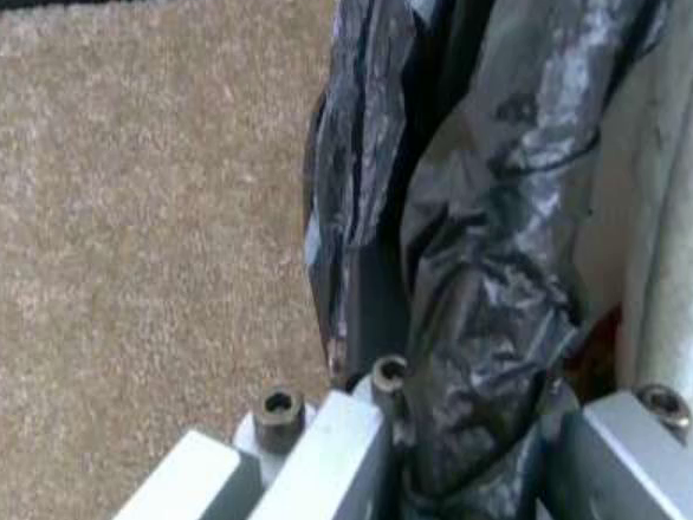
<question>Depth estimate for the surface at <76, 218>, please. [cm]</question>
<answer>32.9</answer>
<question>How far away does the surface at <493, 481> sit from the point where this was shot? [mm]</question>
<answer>84</answer>
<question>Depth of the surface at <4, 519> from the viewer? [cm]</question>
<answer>29.8</answer>
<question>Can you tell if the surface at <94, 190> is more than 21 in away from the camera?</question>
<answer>No.</answer>
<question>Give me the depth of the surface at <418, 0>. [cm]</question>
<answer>11.3</answer>
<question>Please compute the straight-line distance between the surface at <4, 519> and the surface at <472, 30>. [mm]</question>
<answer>303</answer>
